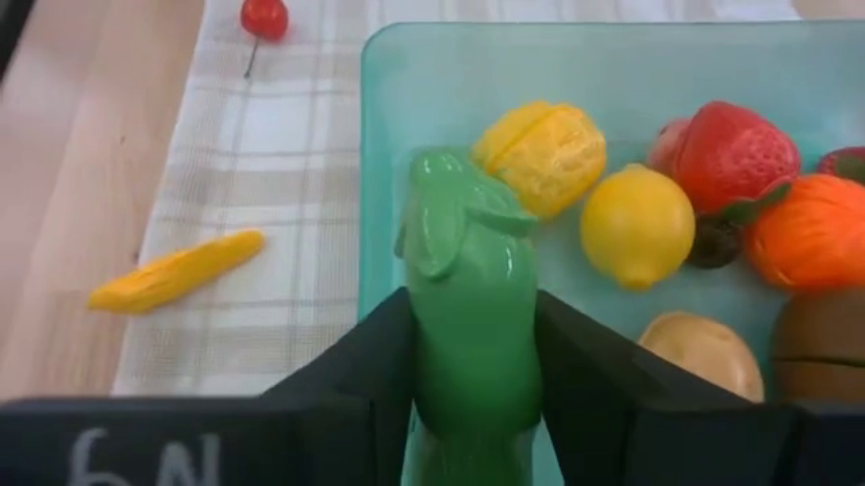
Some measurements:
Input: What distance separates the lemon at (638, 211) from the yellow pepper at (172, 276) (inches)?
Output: 7.4 inches
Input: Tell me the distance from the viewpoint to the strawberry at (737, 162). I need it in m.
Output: 0.169 meters
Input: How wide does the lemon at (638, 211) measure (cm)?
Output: 4.5 centimeters
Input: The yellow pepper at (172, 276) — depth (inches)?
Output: 6.9 inches
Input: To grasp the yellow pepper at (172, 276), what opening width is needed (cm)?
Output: 1.7 centimeters
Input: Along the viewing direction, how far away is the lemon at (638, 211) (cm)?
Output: 17.1 centimeters
